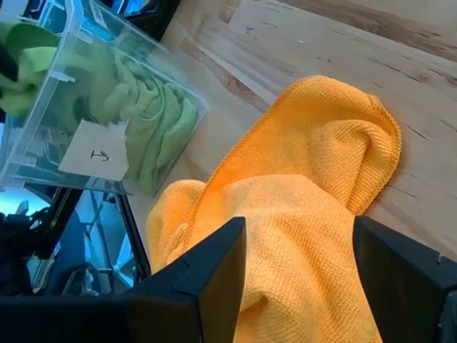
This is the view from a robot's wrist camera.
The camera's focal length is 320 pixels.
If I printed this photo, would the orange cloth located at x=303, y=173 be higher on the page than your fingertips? Yes.
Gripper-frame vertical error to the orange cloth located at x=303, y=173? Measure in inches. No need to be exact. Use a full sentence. The up/down offset of the orange cloth located at x=303, y=173 from the tool axis, in the tool frame, is 1 inch down.
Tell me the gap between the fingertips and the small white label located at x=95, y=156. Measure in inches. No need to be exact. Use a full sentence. Right now, the small white label located at x=95, y=156 is 11 inches from the gripper tips.
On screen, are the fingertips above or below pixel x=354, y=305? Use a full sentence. The fingertips appear above pixel x=354, y=305 in the image.
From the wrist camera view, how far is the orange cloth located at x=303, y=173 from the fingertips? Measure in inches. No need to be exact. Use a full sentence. The Euclidean distance from the gripper fingertips to the orange cloth located at x=303, y=173 is 5 inches.
